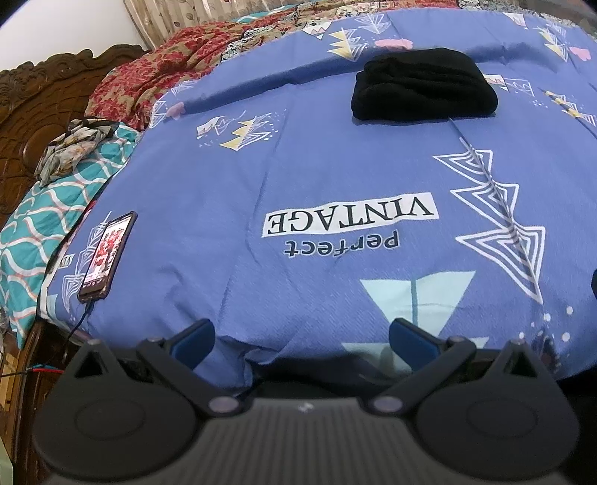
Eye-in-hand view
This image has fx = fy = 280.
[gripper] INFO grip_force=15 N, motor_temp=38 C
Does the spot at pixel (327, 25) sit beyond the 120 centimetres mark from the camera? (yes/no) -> no
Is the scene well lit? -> Yes, it's bright and clear.
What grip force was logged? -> 15 N
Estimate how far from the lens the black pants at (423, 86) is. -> 27.6 centimetres
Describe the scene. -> A gripper with two dark jaws faces a bed covered by a blue printed sheet. A folded black cloth and a lit phone rest on the sheet. A carved wooden headboard, a teal patterned fabric and a red patterned cover are on the left.
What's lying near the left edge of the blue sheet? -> It is a phone with its screen lit and a cable plugged in.
